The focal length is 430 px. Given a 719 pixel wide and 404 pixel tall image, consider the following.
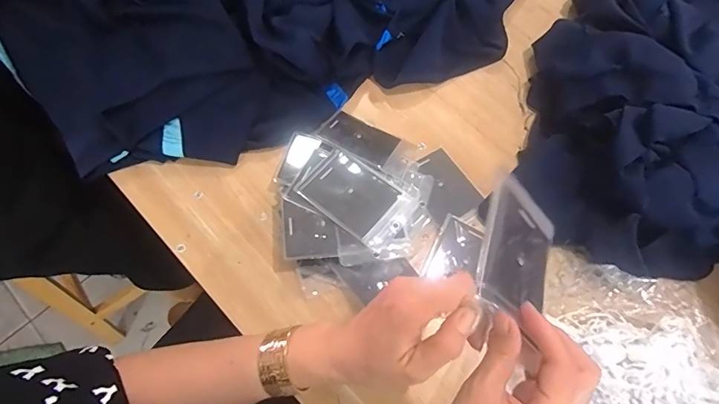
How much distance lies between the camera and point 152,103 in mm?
557

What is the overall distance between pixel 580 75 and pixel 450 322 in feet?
1.56

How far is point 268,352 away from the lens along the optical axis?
328mm

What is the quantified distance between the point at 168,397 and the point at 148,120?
0.38 m

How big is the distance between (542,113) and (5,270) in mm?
806

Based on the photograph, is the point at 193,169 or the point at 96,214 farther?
the point at 96,214

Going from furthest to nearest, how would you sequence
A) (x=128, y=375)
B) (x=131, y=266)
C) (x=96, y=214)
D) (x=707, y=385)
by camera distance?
1. (x=131, y=266)
2. (x=96, y=214)
3. (x=707, y=385)
4. (x=128, y=375)

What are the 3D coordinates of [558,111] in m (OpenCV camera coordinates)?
(0.281, -0.128, 0.604)

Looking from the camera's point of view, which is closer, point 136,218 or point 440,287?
point 440,287

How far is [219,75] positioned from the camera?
576mm

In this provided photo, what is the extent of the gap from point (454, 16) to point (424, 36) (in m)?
0.05

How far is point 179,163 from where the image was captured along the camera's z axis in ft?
1.89

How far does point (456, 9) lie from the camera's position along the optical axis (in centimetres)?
63.6

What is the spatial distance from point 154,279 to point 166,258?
0.04 metres

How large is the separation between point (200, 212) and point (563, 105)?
519mm

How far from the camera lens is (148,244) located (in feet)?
2.37

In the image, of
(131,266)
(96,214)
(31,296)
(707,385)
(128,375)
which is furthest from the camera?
(31,296)

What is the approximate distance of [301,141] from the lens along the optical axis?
0.58 m

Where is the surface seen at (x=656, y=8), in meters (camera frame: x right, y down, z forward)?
(0.418, -0.272, 0.600)

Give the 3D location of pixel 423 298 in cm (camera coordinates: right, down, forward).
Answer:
(4.1, 6.1, 27.1)

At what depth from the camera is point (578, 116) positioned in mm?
584

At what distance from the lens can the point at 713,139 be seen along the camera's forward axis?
487mm

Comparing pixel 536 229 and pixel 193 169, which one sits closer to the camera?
pixel 536 229
